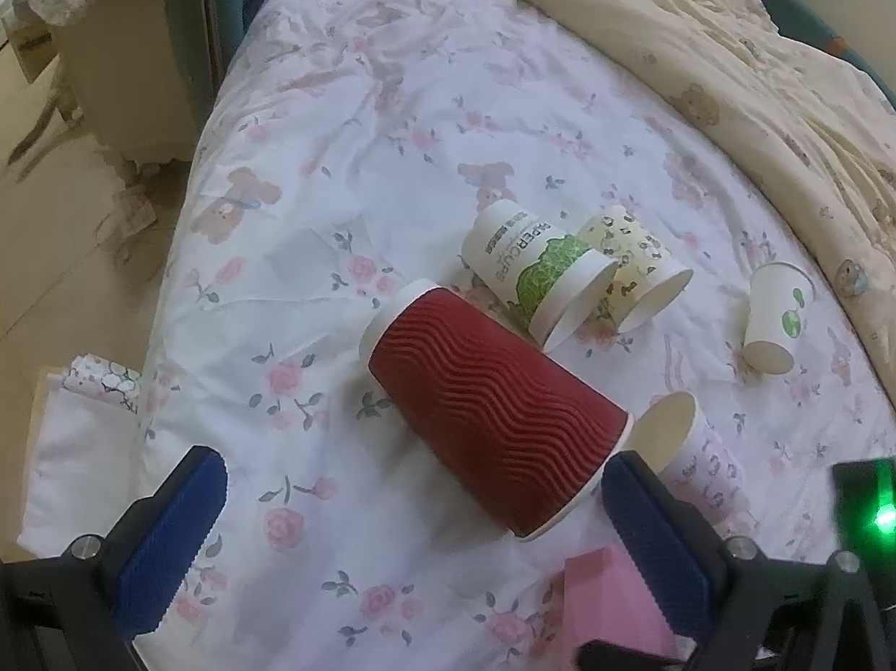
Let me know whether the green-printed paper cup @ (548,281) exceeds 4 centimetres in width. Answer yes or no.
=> yes
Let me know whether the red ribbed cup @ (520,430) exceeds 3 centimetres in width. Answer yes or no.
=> yes
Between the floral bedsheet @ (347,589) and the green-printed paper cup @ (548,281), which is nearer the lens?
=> Between the green-printed paper cup @ (548,281) and the floral bedsheet, the one closer to the camera is the floral bedsheet.
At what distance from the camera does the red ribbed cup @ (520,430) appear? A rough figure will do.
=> The red ribbed cup @ (520,430) has a depth from the camera of 18 centimetres.
